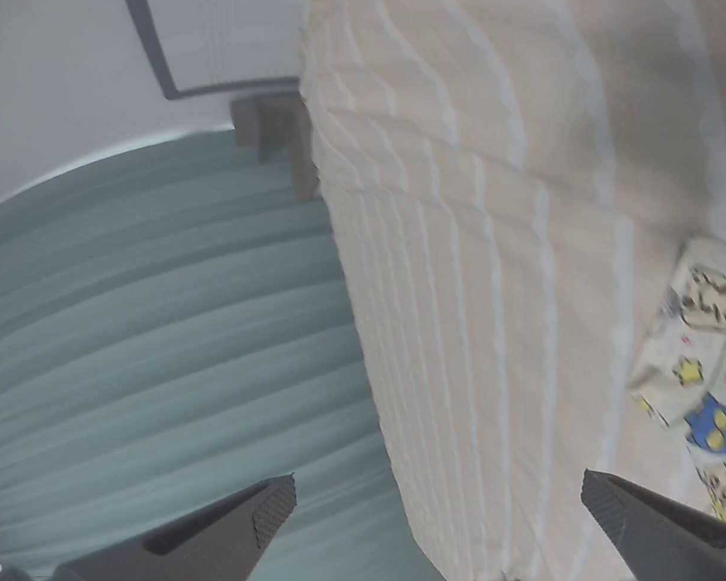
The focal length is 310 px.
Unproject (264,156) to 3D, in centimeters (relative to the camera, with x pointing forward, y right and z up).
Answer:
(130.3, -43.7, 57.9)

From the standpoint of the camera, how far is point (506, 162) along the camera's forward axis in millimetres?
249

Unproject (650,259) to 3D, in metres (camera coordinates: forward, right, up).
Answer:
(0.149, 0.188, 0.027)

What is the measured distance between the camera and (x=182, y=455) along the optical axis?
112.9 centimetres

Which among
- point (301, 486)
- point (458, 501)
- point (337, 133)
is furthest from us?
point (301, 486)

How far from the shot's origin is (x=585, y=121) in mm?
168

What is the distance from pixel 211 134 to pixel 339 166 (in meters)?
0.91

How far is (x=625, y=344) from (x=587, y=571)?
34.1 cm

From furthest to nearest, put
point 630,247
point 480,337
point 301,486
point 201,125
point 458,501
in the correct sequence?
point 301,486 → point 201,125 → point 458,501 → point 480,337 → point 630,247

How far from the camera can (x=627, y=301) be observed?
0.17 m

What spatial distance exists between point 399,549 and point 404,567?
0.18 metres

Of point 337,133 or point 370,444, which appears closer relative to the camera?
point 337,133

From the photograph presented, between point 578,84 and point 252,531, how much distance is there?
0.29 m

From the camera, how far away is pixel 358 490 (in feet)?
4.42

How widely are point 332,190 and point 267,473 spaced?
1197 mm

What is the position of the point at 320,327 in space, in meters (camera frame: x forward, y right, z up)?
(1.324, -0.182, -0.154)

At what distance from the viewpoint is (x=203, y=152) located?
47.55 inches

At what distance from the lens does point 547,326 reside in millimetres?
261

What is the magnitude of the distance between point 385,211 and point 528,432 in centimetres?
42.9

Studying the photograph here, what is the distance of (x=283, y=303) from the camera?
128.4 cm

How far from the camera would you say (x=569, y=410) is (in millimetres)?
248

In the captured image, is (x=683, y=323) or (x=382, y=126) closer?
(x=683, y=323)

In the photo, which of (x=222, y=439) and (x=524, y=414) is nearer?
(x=524, y=414)
